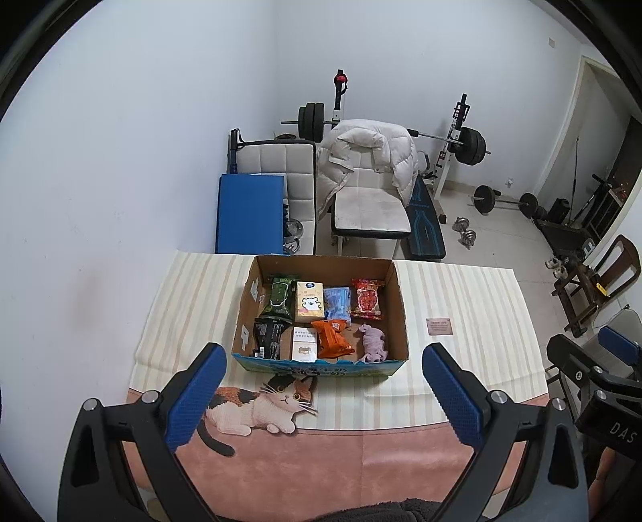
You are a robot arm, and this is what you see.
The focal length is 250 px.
The image puts the jacket at (402, 151) at a depth of forty-eight inches.
Relative to the camera, the red pack at (367, 299) sits at a depth of twenty-three inches.
The scene depth at the purple soft toy at (373, 341) is twenty inches.
The cardboard box at (397, 305) is at a depth of twenty inches.
From the lens, the blue pack at (337, 303) is about twenty-two inches away.
The camera is separated from the orange pack at (331, 339) by twenty inches.
